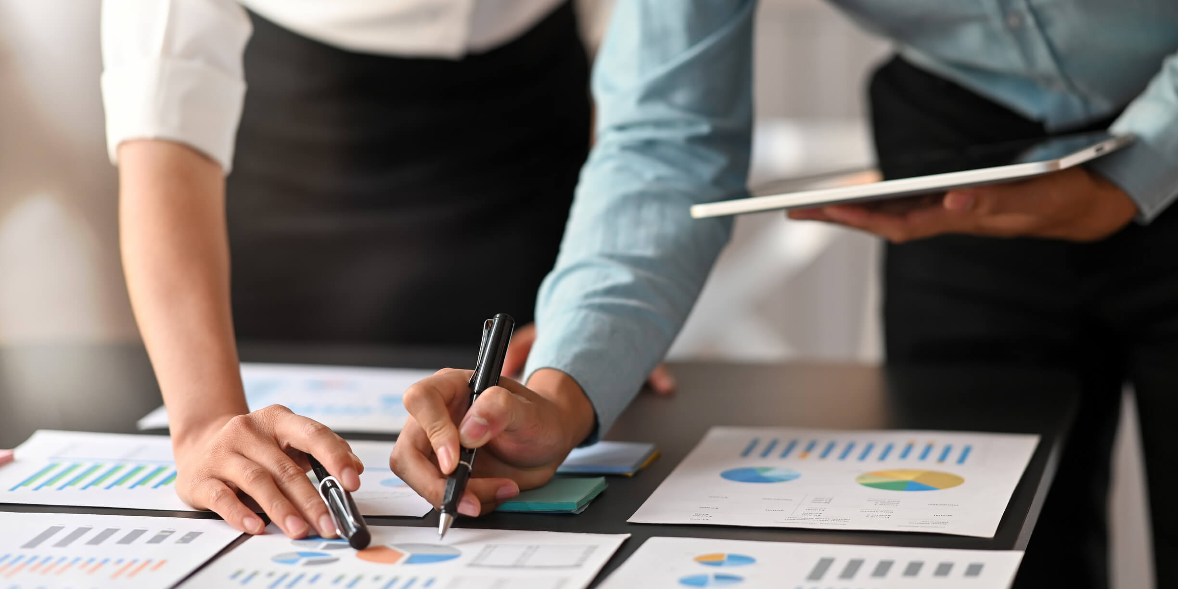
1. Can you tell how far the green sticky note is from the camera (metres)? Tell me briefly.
1.07 m from the camera.
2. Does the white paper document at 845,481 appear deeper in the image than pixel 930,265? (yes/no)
no
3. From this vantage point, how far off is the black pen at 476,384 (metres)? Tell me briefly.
Roughly 1.05 m.
